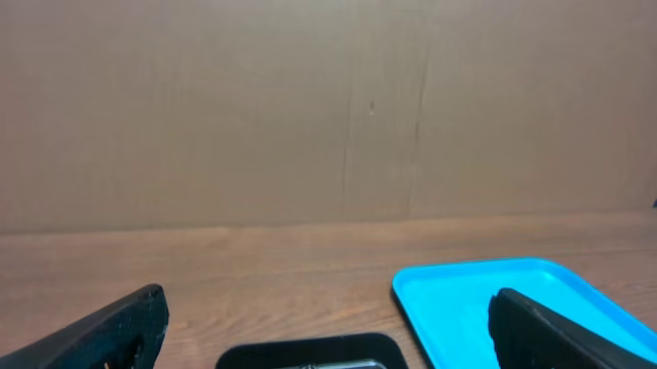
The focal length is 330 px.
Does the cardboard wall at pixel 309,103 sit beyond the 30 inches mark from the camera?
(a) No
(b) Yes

(a)

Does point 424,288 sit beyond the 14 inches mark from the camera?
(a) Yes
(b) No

(a)

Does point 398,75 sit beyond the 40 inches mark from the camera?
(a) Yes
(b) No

(b)

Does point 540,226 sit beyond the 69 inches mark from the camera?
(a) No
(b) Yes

(a)

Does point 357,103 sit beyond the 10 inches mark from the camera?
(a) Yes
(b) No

(a)

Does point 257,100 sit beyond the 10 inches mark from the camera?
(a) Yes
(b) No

(a)

